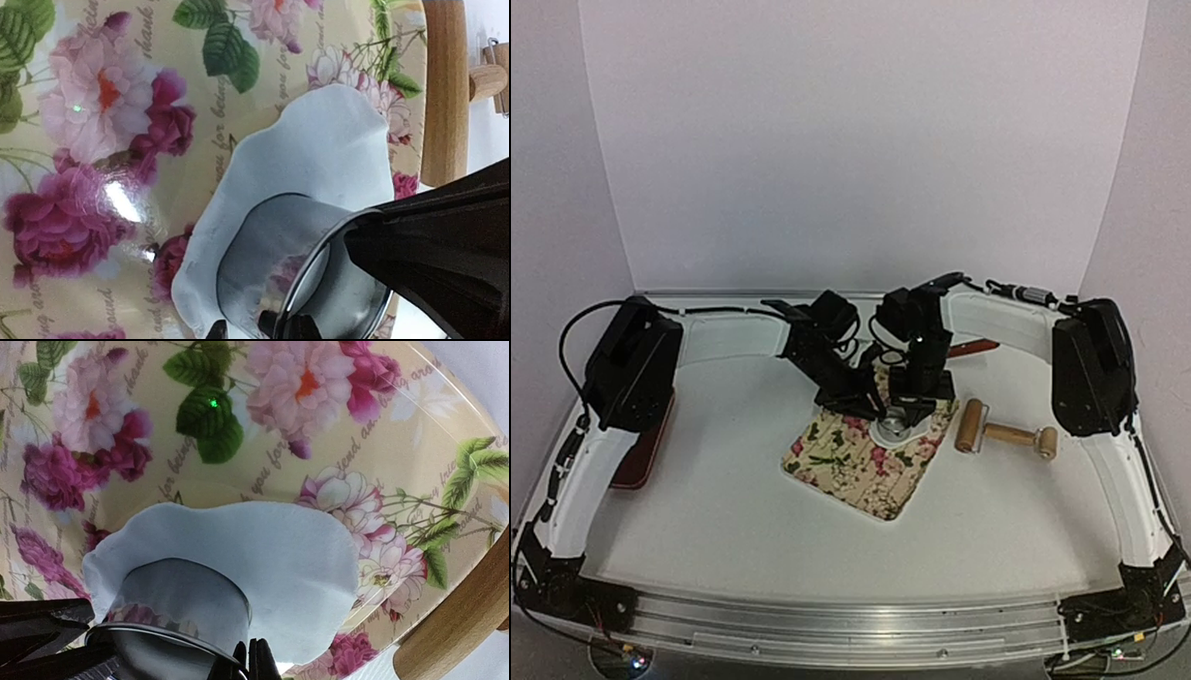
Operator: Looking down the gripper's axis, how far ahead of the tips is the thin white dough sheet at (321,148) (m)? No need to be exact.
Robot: Roughly 0.05 m.
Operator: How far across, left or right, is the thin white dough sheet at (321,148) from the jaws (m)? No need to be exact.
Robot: Looks like 0.02 m to the right.
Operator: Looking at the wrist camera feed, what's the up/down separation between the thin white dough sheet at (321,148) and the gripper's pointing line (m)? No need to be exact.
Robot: Nudge it 0.04 m up.
